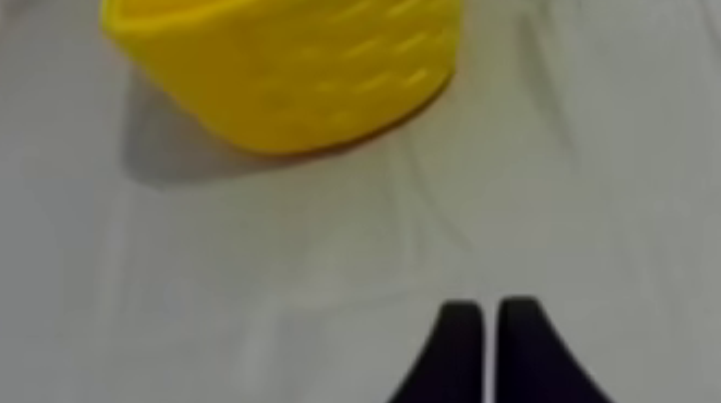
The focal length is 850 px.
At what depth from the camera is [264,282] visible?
0.42 meters

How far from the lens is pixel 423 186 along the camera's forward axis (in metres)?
0.42

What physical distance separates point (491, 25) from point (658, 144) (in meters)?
0.14

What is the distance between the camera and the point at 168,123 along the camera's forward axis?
532mm

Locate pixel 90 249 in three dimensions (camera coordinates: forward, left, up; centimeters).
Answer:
(48.1, 16.0, -2.9)

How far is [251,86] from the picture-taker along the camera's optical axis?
0.41m

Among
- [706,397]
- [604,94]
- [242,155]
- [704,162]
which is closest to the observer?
[706,397]

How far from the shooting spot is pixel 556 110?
42.5 centimetres

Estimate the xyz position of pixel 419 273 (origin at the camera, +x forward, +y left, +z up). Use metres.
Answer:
(0.387, -0.027, -0.033)

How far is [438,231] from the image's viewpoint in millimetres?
400

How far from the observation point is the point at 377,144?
45.3cm

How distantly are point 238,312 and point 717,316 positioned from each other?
22.4cm

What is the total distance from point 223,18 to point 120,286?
169 millimetres

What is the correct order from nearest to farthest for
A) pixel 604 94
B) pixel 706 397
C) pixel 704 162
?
pixel 706 397
pixel 704 162
pixel 604 94

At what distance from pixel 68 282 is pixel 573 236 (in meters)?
0.28

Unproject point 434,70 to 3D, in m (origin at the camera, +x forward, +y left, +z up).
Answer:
(0.438, -0.038, 0.068)

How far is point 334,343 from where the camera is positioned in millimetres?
378

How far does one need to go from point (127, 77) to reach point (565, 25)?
0.31 metres

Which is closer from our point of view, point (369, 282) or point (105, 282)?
point (369, 282)

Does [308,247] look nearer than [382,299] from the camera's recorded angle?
No

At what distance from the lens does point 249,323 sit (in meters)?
0.40

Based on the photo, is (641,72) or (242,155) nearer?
(641,72)

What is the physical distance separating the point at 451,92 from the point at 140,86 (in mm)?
233
